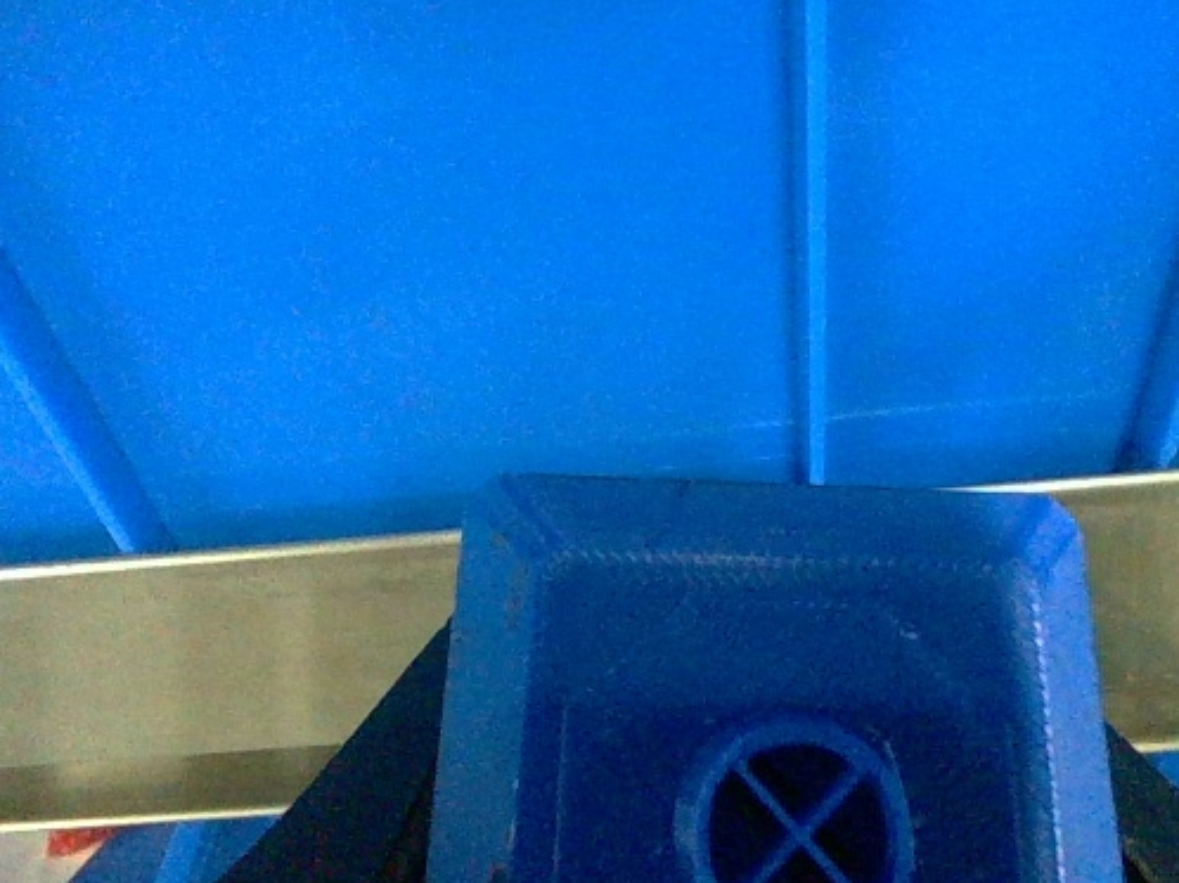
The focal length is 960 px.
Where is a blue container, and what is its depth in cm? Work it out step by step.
Location: (746, 709)
Opposite edges: (446, 705), (1099, 705)
Span in pixels = 1099 - 446 = 653 px
Real span ≈ 4.4 cm
Distance from the camera = focal length × real span / span in pixels = 960 × 4.4 / 653 = 6.5 cm
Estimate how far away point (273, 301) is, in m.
0.180
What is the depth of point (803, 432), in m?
0.199
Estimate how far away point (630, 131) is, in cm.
15.9
